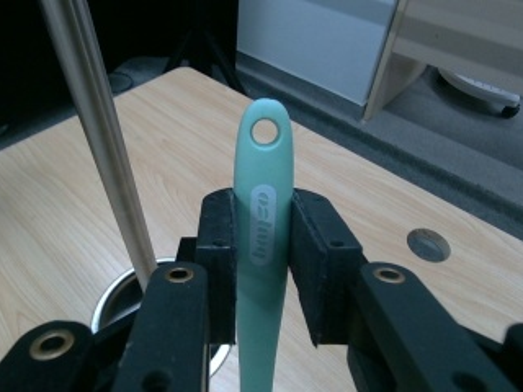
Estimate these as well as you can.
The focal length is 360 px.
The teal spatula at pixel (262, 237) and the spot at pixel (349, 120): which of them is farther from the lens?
the spot at pixel (349, 120)
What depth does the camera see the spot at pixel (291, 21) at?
roughly 154.6 cm
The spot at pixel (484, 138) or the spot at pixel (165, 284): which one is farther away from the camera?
the spot at pixel (484, 138)
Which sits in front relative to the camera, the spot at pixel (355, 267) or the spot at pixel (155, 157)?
the spot at pixel (355, 267)
